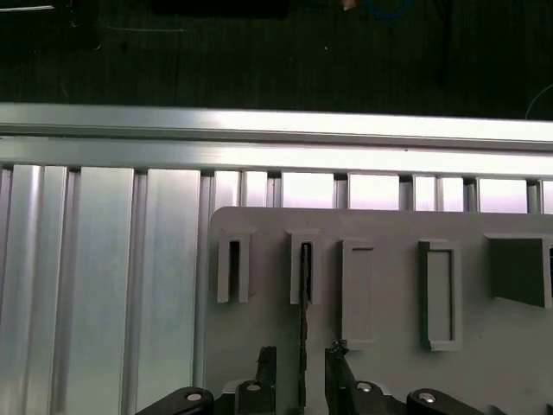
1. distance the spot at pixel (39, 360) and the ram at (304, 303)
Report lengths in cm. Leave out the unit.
15.6
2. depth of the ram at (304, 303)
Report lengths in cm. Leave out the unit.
17.4
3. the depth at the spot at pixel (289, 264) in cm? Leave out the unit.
19.6
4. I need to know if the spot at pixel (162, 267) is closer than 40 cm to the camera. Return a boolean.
True
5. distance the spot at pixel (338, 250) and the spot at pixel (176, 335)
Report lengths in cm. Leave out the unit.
10.4
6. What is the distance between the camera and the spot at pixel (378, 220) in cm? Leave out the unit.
19.8
